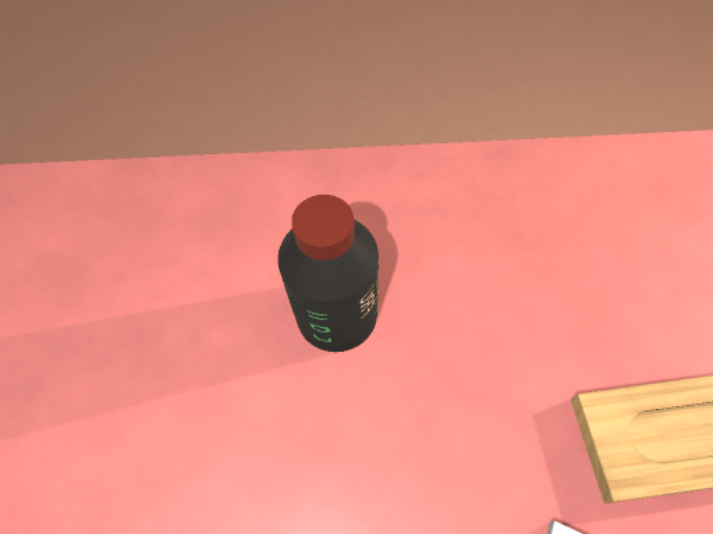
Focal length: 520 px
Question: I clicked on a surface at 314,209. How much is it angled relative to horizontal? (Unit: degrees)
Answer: 0

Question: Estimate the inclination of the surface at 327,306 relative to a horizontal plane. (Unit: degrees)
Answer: 88

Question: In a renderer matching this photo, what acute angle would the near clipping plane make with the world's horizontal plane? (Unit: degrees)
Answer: 28

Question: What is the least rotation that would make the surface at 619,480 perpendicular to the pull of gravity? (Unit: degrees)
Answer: 0

